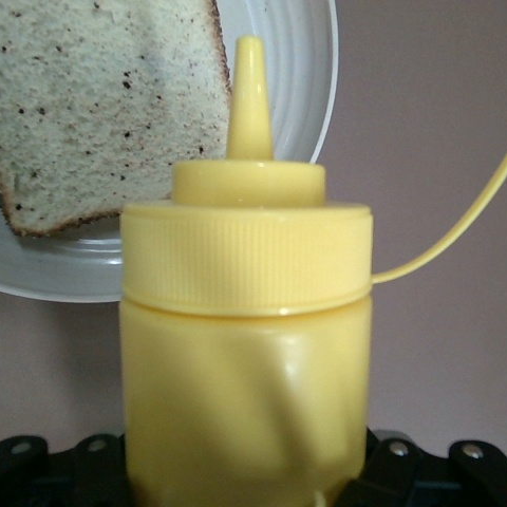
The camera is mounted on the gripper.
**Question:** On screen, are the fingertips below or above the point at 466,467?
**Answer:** above

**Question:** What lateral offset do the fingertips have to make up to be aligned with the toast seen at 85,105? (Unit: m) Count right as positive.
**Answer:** -0.070

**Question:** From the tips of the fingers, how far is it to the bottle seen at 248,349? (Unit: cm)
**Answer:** 10.3

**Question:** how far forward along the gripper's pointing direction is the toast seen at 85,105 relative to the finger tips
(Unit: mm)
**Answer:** 12

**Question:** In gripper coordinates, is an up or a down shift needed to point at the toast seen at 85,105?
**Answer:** up

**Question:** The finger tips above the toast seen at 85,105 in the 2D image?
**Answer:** no

